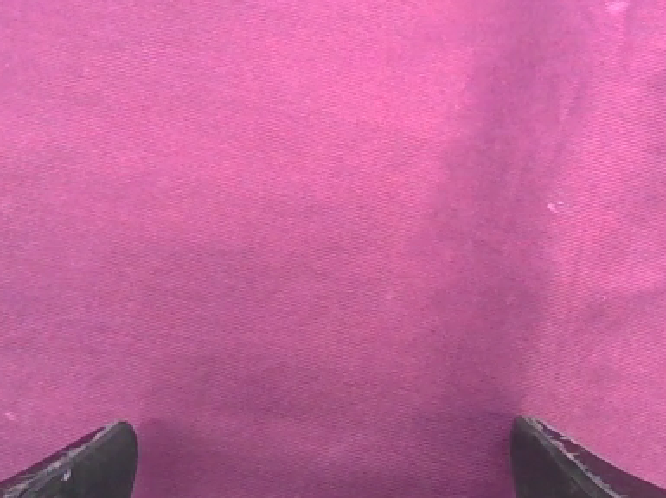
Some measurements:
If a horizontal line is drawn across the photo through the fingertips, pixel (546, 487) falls below it.
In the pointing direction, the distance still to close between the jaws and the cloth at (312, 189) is 55 mm.
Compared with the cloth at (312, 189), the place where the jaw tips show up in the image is lower.
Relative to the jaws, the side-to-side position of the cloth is 3 mm to the left.
